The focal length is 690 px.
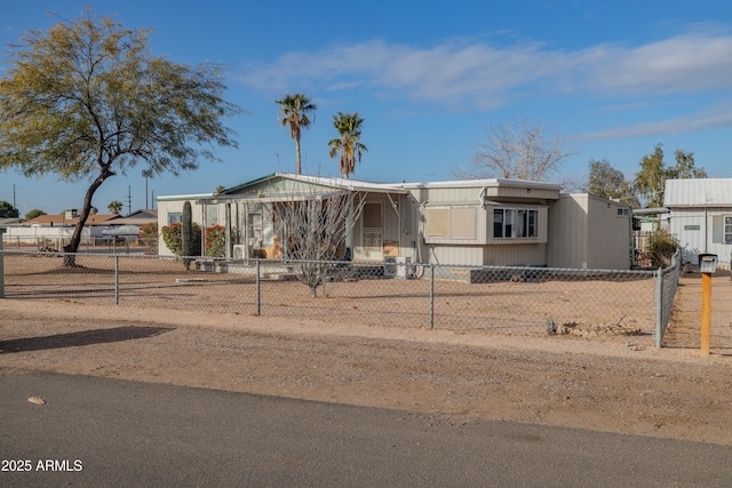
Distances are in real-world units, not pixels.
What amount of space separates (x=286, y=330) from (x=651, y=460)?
649 cm

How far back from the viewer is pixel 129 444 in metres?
5.30

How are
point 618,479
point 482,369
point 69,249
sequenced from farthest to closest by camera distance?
point 69,249
point 482,369
point 618,479

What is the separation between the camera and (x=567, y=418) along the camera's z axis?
20.1 feet

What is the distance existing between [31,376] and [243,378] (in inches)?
93.6

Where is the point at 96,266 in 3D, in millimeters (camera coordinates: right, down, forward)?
(-10291, 874, 26344)

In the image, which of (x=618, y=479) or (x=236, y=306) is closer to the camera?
(x=618, y=479)

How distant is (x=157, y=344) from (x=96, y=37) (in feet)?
52.7

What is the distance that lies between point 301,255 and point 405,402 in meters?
9.24

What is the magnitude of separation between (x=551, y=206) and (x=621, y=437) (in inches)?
684

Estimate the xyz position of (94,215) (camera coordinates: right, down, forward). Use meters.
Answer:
(-31.07, -3.27, 78.88)

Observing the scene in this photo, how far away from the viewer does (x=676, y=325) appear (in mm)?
11633

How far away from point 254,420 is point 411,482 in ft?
6.27

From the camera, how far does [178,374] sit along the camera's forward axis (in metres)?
7.81

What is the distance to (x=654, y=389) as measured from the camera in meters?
7.11

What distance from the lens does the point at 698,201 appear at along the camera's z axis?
26047 mm

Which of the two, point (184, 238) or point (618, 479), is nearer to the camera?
point (618, 479)

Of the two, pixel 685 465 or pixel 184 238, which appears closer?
pixel 685 465

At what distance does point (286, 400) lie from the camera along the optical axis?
21.9 feet

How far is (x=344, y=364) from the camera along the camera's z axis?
8320 millimetres

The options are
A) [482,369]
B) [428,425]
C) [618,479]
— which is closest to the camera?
[618,479]

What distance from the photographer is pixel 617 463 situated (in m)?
4.94

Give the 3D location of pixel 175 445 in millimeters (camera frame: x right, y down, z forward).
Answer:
(-1459, 1542, 5281)
